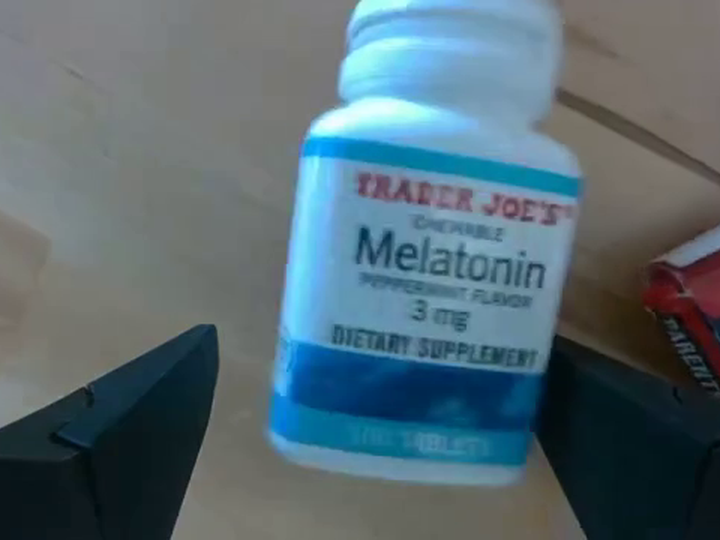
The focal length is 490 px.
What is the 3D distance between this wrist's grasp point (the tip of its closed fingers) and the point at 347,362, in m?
0.024

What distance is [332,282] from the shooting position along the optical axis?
8.6cm

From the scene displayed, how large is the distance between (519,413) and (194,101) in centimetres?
10.6

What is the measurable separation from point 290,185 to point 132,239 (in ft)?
0.150

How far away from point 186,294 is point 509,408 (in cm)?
8.6

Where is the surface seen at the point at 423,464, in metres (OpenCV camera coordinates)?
(0.011, 0.035, 0.089)

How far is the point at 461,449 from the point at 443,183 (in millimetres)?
47

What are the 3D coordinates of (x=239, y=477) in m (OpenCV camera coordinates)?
(-0.034, 0.058, 0.134)

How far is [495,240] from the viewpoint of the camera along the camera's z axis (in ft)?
0.283

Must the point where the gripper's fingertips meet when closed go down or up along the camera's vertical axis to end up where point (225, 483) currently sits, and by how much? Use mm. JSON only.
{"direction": "down", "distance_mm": 41}

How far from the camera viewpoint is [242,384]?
0.432 ft

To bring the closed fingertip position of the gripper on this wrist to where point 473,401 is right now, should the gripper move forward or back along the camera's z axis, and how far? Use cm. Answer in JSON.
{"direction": "back", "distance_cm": 2.1}

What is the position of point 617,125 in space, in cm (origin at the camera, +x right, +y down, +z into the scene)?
(6.1, -3.4, 11.9)

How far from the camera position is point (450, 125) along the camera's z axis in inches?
3.31

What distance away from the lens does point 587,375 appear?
0.084 meters

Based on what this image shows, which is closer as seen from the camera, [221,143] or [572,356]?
[572,356]

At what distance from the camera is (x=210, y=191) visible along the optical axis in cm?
12.7

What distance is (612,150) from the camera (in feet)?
0.394

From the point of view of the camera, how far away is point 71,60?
125 millimetres

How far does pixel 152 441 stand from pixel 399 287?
0.047 m

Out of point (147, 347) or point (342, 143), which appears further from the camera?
point (147, 347)

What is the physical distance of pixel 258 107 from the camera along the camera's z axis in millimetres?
124

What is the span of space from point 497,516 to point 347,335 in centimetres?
8.0

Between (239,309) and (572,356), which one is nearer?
(572,356)

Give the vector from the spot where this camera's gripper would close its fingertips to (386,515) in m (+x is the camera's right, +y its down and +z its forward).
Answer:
(0.003, 0.048, 0.024)
